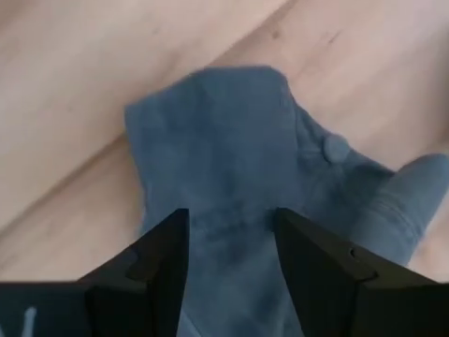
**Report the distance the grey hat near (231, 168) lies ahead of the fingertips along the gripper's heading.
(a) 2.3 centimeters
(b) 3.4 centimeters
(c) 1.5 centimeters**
b

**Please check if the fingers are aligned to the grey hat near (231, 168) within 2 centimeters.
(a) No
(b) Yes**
b

